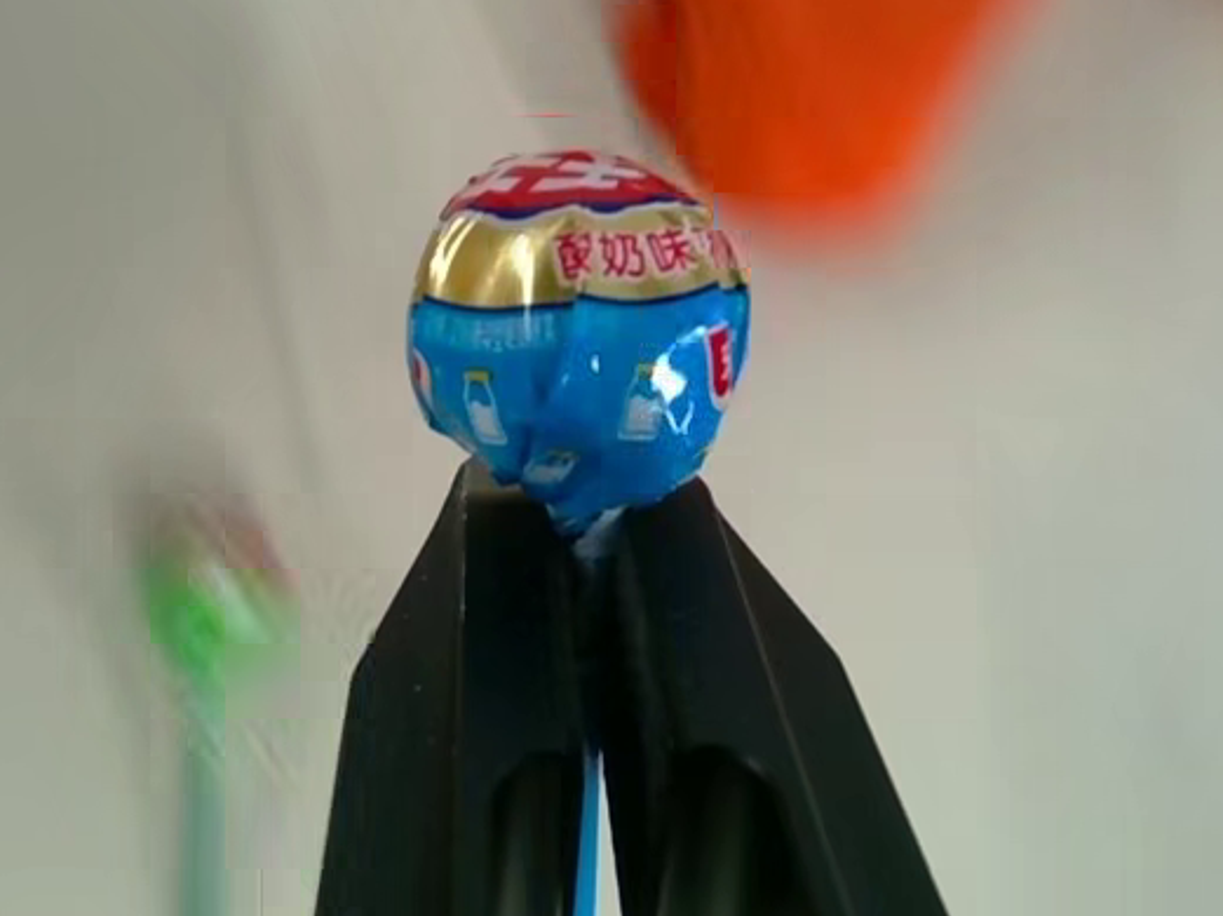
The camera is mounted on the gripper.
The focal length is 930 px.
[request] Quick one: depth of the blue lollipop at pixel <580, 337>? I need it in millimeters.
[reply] 67 millimeters.
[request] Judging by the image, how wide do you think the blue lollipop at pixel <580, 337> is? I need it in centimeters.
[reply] 2.9 centimeters.
